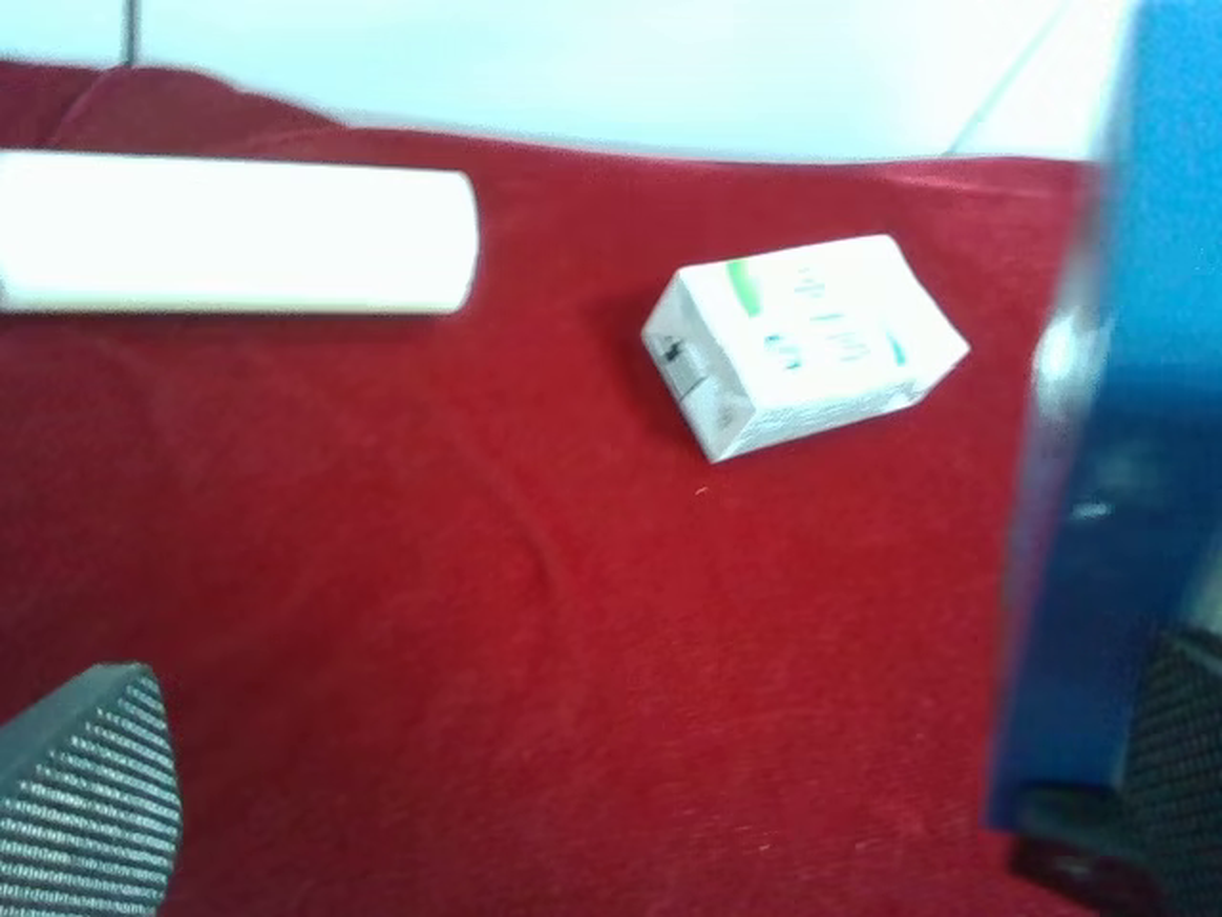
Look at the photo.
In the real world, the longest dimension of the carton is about 115 millimetres.
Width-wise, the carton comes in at 73 millimetres.
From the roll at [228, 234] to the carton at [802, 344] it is 206 millimetres.
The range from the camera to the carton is 437 millimetres.
